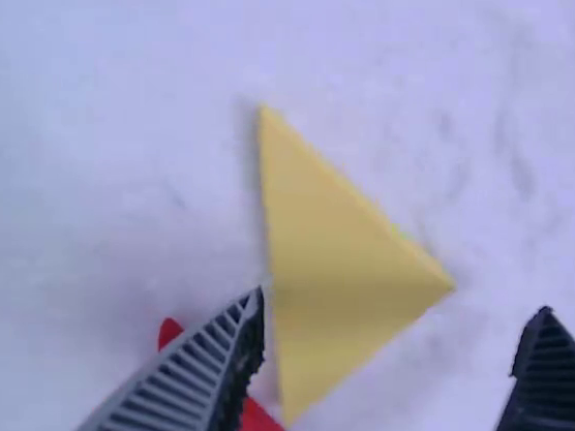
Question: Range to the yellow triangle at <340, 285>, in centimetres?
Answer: 12.2

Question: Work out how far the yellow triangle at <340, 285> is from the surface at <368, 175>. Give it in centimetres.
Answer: 3.0

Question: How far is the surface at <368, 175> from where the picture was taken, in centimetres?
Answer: 11.8

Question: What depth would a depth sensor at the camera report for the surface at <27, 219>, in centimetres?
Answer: 12.6

